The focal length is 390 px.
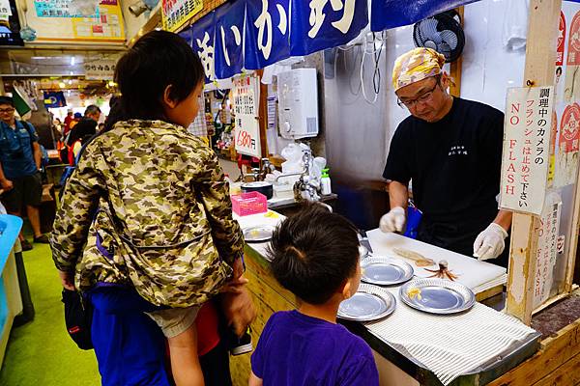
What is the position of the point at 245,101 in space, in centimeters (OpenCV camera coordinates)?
(-53, -109, 468)

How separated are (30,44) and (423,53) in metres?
8.19

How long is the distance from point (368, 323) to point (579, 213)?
3.31 feet

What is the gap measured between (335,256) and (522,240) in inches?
28.2

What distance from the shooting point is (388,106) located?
421 centimetres

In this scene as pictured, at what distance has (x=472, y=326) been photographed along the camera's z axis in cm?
143

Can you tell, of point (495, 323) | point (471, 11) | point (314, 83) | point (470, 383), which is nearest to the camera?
point (470, 383)

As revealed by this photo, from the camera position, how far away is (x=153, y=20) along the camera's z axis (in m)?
6.71

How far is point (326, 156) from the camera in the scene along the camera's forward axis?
4516 mm

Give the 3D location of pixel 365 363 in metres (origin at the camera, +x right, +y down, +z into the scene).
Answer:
(0.22, 0.50, 1.15)

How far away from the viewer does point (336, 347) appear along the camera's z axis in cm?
115

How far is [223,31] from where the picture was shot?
4.20m

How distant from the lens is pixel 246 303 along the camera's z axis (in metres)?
1.69

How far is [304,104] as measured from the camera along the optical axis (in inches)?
168

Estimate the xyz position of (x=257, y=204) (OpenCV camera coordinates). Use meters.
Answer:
(-0.26, 0.09, 3.22)

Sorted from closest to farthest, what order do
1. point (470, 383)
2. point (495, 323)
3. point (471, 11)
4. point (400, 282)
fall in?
point (470, 383) → point (495, 323) → point (400, 282) → point (471, 11)

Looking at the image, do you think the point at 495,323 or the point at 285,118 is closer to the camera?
the point at 495,323

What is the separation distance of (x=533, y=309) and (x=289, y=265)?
3.43ft

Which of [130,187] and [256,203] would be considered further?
[256,203]

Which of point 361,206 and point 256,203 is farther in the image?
point 361,206

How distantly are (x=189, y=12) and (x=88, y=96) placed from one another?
13.5 metres

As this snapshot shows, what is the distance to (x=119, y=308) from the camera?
4.38ft

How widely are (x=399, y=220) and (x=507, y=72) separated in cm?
162
